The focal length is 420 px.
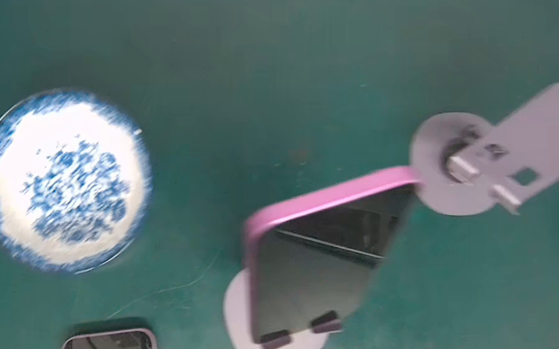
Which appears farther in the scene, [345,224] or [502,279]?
[502,279]

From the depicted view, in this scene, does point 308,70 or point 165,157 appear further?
point 308,70

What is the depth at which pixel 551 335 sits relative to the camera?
1.256ft

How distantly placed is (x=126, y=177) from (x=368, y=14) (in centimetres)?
24.8

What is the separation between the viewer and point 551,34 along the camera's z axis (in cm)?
43.7

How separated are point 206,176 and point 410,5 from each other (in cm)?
22.9

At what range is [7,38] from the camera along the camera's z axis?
0.322 m

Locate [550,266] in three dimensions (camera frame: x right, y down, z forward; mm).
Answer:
(223, 76, 394)

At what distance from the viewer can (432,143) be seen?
0.389 m

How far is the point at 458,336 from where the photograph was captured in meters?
0.364

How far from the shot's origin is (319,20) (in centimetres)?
38.8

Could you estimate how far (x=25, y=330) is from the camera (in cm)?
28.3

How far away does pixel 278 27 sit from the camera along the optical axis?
0.378 meters

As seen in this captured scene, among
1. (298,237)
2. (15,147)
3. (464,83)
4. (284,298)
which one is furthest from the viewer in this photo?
(464,83)

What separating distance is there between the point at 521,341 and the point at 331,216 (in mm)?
299

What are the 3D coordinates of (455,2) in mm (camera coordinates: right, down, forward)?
(148, -138, 421)

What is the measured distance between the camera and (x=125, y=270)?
0.310m

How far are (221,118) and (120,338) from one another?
0.605 feet

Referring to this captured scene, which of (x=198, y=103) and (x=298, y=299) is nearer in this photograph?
(x=298, y=299)

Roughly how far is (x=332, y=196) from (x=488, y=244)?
27.5 cm

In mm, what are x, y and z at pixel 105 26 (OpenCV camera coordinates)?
(-147, -115, 343)

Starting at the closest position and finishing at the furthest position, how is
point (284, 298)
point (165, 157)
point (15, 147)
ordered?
point (284, 298) < point (15, 147) < point (165, 157)

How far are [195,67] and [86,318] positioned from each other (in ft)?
0.696
